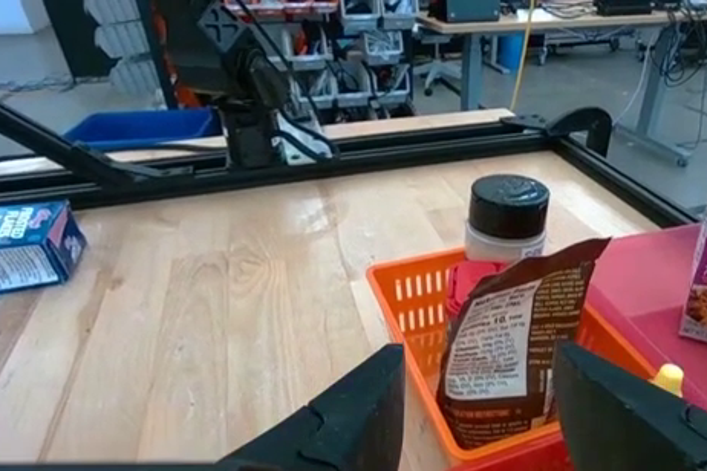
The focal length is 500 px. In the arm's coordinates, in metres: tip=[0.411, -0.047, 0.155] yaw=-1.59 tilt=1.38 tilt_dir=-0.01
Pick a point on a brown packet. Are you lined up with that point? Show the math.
Brown packet: pixel (524, 306)
Going straight down, the gripper lands: below the image
Offset right in the image: about 0.029 m
Offset up in the image: about 0.098 m
Image right, in the arm's axes = (cos(yaw), sin(yaw)) = (cos(-1.59), sin(-1.59)) = (-0.019, -1.000)
Image up, in the arm's axes = (-sin(yaw), cos(yaw)) = (1.000, -0.019)
Move = offset right * image right + offset up * image up = 0.029 * (-0.019, -1.000) + 0.098 * (1.000, -0.019) = (0.097, -0.031) m
Goal = tip + move = (0.411, -0.047) + (0.097, -0.031) = (0.508, -0.078) m
Distance to move = sqrt(0.097^2 + (-0.031)^2) = 0.102 m
Lined up (within 0.02 m)? 0.102 >= 0.02, so no
